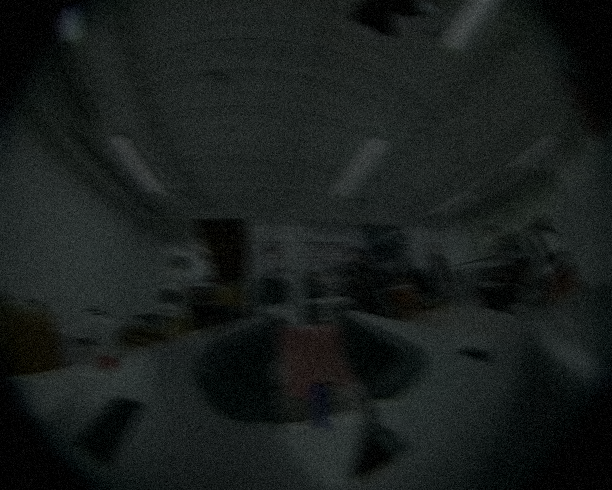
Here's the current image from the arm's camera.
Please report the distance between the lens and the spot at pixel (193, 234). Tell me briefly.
About 3.7 m.

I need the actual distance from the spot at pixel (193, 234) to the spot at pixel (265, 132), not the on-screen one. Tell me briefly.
Somewhere around 3.8 m.

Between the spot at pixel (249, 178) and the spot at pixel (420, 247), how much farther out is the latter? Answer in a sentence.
The spot at pixel (420, 247) is farther by 2.2 m.

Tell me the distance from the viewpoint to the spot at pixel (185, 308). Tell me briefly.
Roughly 1.4 m.

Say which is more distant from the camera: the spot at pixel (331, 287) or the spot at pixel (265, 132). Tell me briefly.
The spot at pixel (331, 287).

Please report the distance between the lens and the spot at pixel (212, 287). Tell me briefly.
Around 2.8 m.

